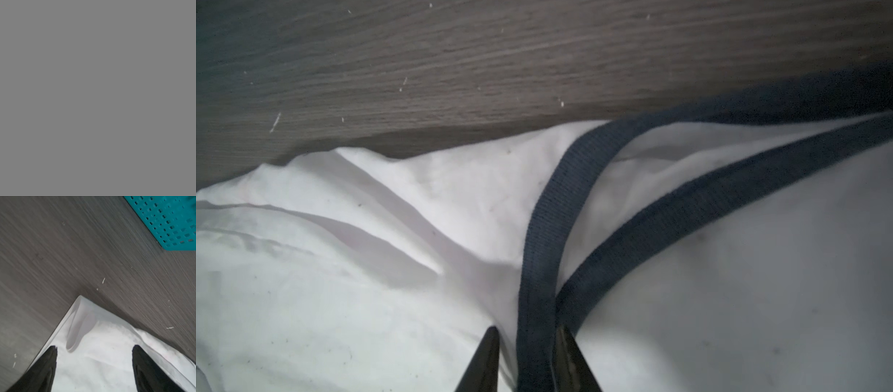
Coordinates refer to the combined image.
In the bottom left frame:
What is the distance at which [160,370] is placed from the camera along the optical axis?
0.070 metres

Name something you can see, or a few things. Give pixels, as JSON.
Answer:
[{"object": "teal mesh basket", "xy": [187, 221]}]

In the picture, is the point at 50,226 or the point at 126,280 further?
the point at 126,280

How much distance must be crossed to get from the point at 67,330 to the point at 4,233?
0.479 ft

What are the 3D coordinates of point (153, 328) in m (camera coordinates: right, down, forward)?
(0.112, 0.065, 0.234)

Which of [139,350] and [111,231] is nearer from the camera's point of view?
[139,350]

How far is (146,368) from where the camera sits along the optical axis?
7.4 centimetres

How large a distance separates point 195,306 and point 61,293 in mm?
323

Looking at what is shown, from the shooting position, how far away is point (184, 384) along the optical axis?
0.882 ft

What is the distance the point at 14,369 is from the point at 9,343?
3.2 centimetres

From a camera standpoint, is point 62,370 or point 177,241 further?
point 177,241

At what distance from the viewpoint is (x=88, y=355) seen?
7.03 inches

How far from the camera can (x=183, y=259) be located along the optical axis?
0.267 metres

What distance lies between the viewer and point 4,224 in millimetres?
130

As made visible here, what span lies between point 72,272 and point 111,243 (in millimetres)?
86

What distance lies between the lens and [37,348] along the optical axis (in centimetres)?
15.0

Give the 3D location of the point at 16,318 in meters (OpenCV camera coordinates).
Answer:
(-0.107, 0.029, 0.139)

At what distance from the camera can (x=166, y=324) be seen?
0.249 metres
